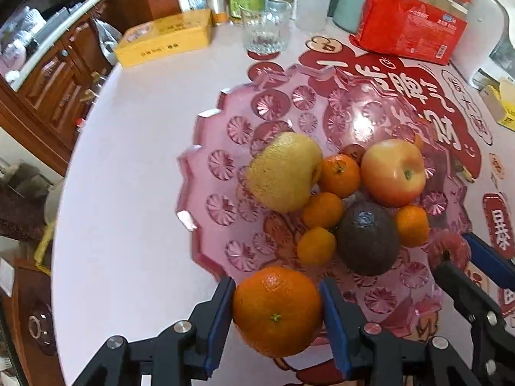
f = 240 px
[request] Which of the yellow pear or the dark avocado does not have the other one to its left, from the camera's view?
[reply] the yellow pear
[request] Which of the yellow pear or the red-yellow apple would come nearer the other if slid leftward in the camera's view?
[reply] the red-yellow apple
[request] In OpenGL-style texture coordinates with v = 0 at the bottom of the image, which has the smaller v, the yellow pear or the dark avocado?
[reply] the dark avocado
[request] Which side edge, left or right, could the dark avocado reach only after the longer sideways trip?
[reply] left
